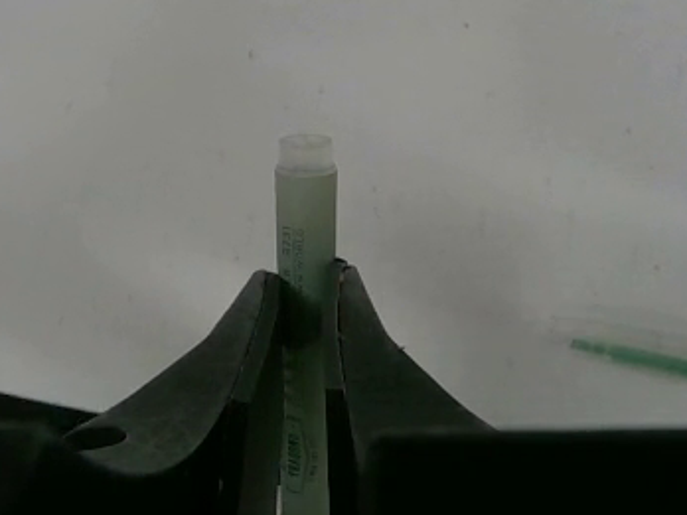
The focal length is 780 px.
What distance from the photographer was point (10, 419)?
176mm

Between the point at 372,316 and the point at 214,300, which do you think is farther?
the point at 214,300

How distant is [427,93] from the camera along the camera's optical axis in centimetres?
26.9

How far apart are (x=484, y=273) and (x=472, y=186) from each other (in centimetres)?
3.0

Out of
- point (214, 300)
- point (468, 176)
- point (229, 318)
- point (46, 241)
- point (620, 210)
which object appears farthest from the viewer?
point (46, 241)

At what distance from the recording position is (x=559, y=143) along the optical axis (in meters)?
0.245

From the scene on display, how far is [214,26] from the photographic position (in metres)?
0.323

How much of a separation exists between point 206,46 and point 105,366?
16.6 cm

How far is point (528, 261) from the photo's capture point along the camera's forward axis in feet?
0.839

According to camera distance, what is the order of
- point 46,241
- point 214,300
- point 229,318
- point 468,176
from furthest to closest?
point 46,241, point 214,300, point 468,176, point 229,318

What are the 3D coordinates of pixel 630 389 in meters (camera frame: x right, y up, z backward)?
(0.087, -0.040, -0.242)

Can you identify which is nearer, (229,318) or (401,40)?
(229,318)

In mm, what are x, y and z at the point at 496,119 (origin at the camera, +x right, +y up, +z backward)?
(51, 46, -256)

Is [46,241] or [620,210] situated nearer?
[620,210]

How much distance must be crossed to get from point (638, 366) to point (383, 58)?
5.27 inches

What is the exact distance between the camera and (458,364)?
0.275 m

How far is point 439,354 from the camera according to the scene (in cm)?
27.9

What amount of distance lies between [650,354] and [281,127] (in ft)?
0.521

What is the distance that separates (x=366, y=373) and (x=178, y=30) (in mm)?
279

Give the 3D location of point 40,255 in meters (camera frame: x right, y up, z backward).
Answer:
(-0.159, 0.001, -0.410)

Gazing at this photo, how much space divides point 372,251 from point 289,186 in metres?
0.150

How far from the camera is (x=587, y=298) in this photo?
24.6 cm

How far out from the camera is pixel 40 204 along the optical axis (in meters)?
0.406
